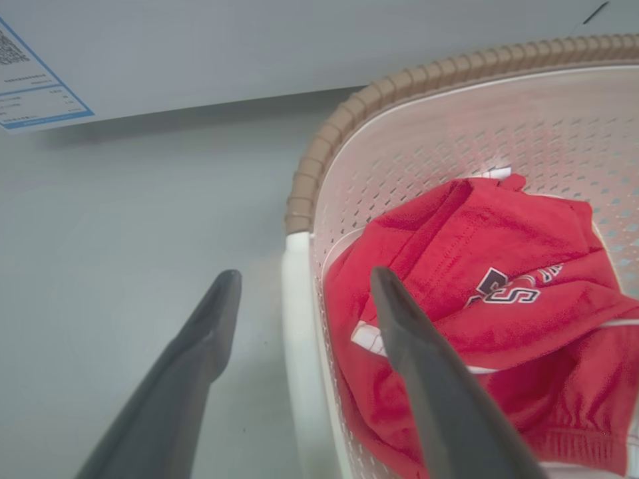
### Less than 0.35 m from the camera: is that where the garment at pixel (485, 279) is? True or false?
True

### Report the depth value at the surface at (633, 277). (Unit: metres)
It's 0.245 m away.

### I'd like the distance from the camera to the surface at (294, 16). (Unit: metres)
About 0.197 m from the camera.

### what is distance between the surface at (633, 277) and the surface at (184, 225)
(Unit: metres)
They're about 0.357 m apart.

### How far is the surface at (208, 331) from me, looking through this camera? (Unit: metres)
Close to 0.078 m.

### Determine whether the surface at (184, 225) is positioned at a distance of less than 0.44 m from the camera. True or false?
True

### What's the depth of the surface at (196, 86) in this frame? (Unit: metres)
The surface at (196, 86) sits about 0.240 m away.

